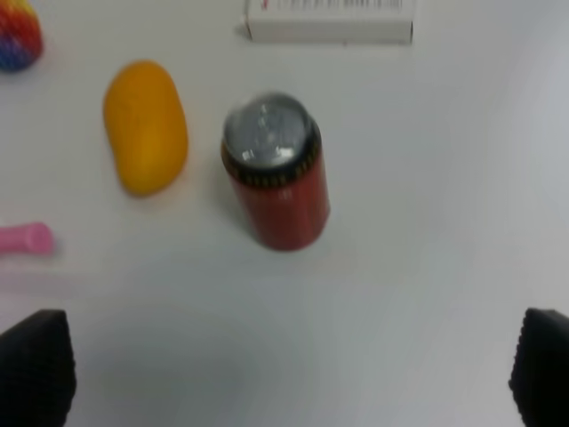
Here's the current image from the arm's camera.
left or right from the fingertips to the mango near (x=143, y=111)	left
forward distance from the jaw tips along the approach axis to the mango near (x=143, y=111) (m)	0.32
